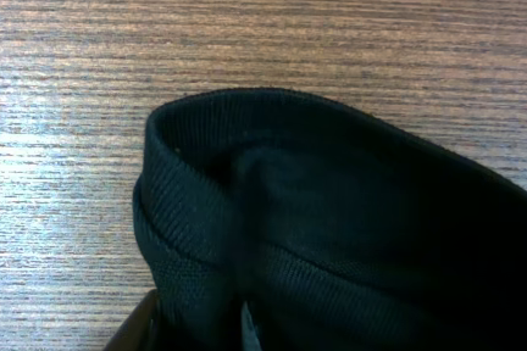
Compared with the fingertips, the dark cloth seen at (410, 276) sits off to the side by 5.5 centimetres right.
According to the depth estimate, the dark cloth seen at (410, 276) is 10.5 centimetres from the camera.
